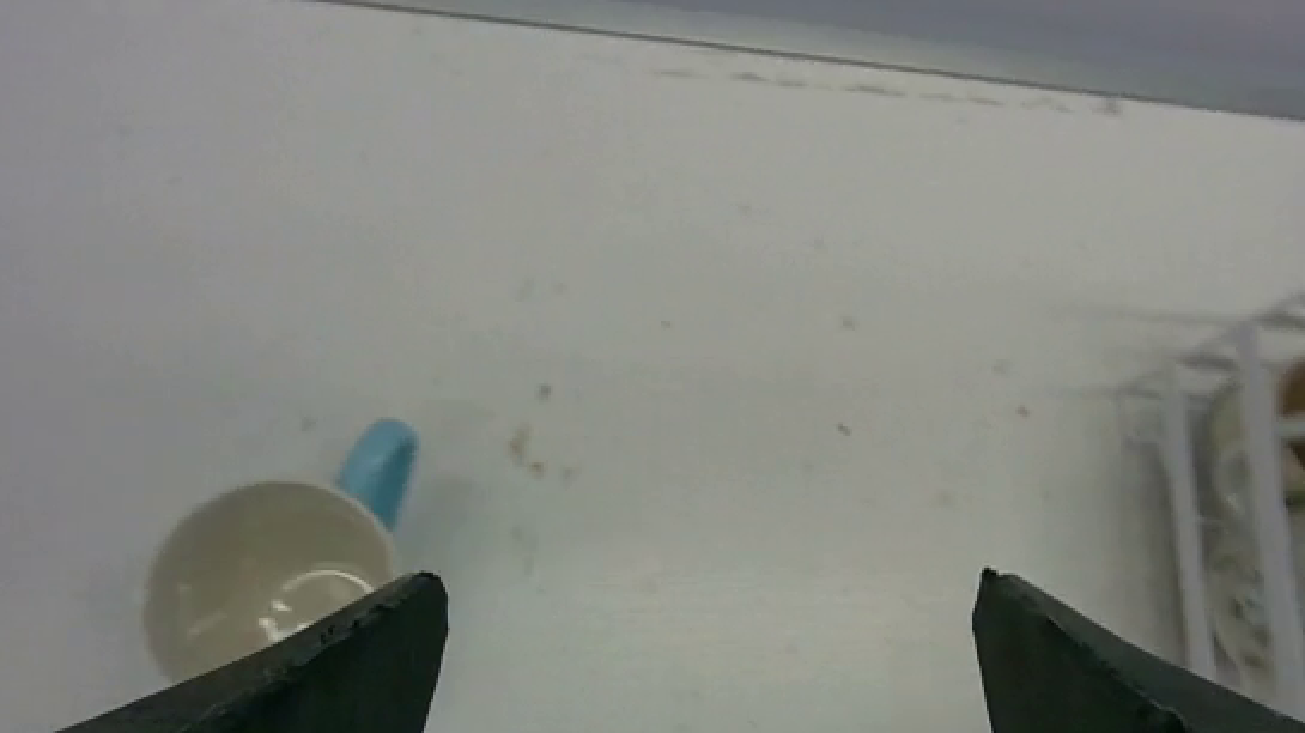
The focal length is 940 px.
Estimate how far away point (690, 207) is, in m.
0.49
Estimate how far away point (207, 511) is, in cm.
30.8
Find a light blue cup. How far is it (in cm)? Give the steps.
Position in the image: (271, 556)
Opposite edges: (144, 618), (406, 494)
Size in the image = √((406 − 144)² + (618 − 494)²) = 290 px
True size ≈ 10.0 cm
Distance from the camera = focal length × true size / size in the image = 940 × 10.0 / 290 = 32.4 cm
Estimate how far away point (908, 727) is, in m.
0.46
